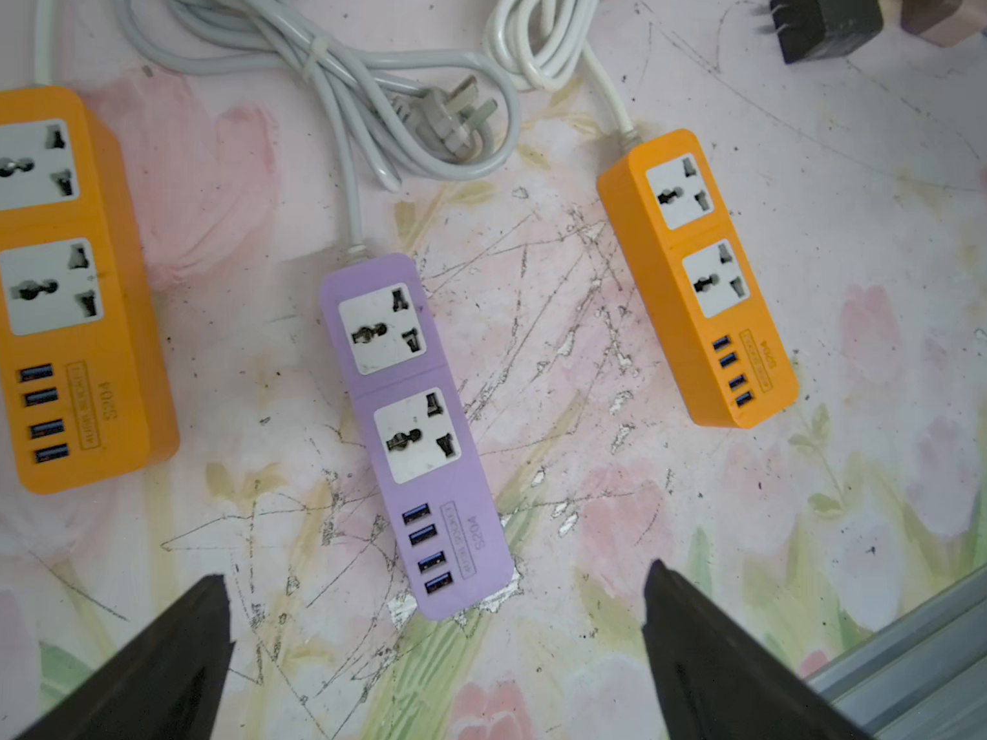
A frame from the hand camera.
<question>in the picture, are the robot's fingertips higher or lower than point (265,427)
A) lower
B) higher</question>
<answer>A</answer>
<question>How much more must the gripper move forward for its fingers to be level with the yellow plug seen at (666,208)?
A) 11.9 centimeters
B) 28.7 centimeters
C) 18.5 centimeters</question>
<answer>C</answer>
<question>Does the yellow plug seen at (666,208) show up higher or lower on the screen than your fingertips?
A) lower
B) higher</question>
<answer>B</answer>
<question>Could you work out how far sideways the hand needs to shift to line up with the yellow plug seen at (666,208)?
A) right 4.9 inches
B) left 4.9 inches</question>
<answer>A</answer>
